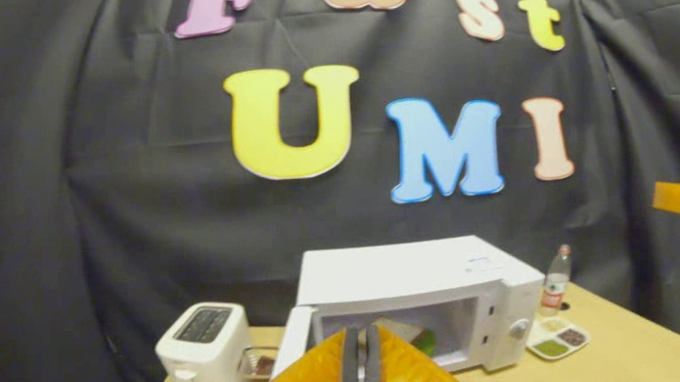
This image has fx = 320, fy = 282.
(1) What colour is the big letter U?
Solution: Yellow
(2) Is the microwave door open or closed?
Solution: It's open
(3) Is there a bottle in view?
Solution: Yes, there is
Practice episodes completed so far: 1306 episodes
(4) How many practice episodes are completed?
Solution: 1306 practice episodes have been completed so far.
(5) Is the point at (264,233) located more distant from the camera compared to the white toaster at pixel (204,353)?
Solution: Yep.
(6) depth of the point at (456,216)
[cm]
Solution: 86.0
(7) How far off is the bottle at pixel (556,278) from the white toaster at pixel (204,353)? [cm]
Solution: 82.4
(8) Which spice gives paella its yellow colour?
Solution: Saffron
